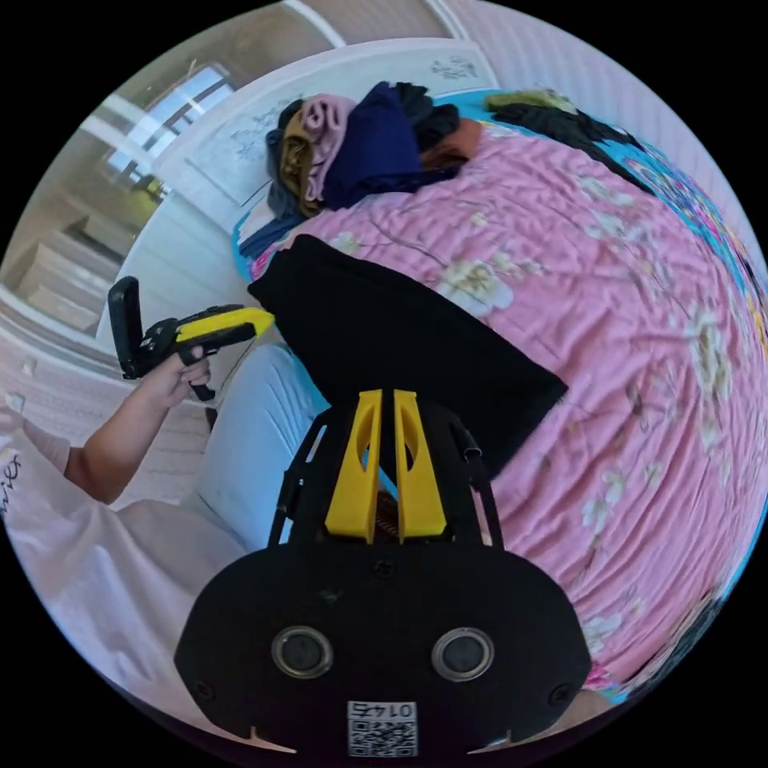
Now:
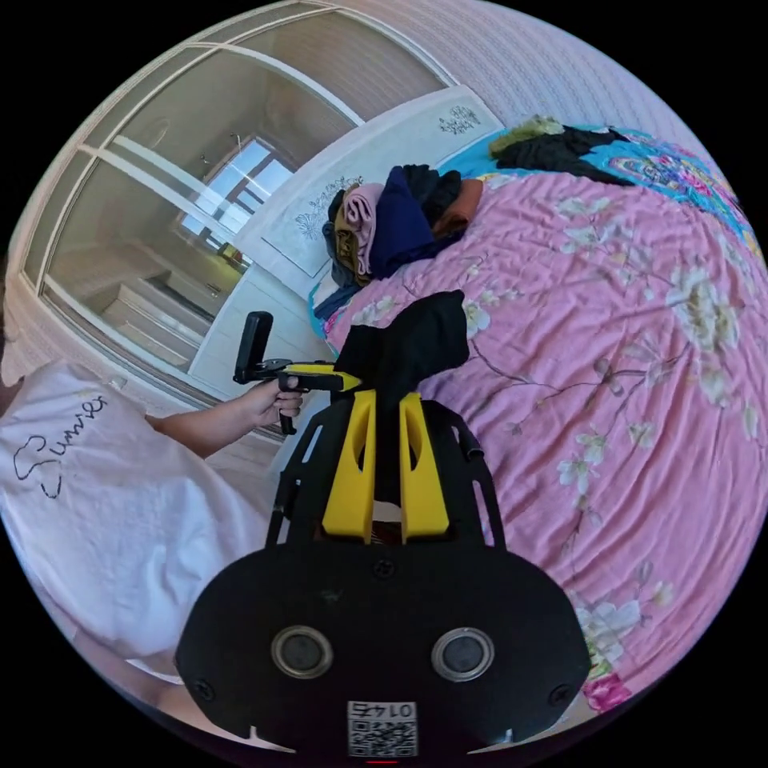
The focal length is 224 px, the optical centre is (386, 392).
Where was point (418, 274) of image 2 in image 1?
[392, 210]
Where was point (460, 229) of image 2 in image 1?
[454, 166]
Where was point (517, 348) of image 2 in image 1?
[547, 347]
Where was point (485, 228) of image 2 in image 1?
[488, 174]
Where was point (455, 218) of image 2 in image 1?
[452, 152]
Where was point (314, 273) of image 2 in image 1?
[244, 200]
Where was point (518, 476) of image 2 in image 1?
[543, 517]
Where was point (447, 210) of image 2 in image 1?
[444, 141]
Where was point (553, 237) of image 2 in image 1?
[577, 212]
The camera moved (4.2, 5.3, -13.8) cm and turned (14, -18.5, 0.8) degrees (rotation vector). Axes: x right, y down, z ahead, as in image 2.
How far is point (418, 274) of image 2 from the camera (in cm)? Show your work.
In image 1: (392, 210)
Lens distortion: too large to triangulate
Depth ≈ 50.7 cm
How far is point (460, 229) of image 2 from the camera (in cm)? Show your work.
In image 1: (454, 166)
Lens distortion: too large to triangulate
Depth ≈ 45.6 cm
